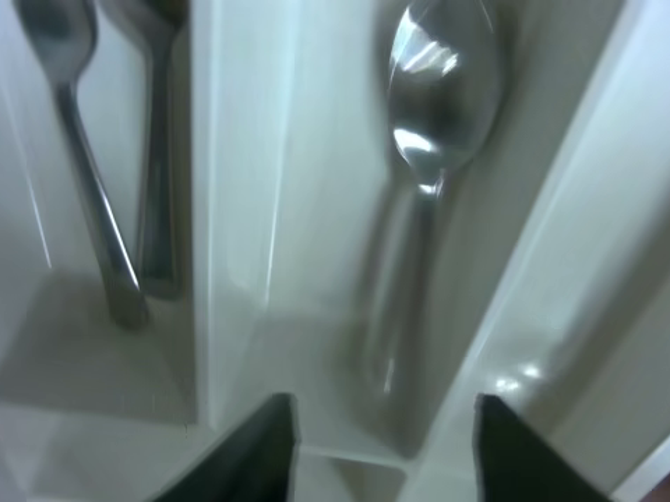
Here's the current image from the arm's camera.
Q1. Moving sideways, through which edge could the thin steel handle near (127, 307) leave the frame only after the longer trip: right or left?
A1. right

Q2. Moving the thin steel handle the greatest distance sideways to touch a side border, which border, right or left, would it touch?
A2. right

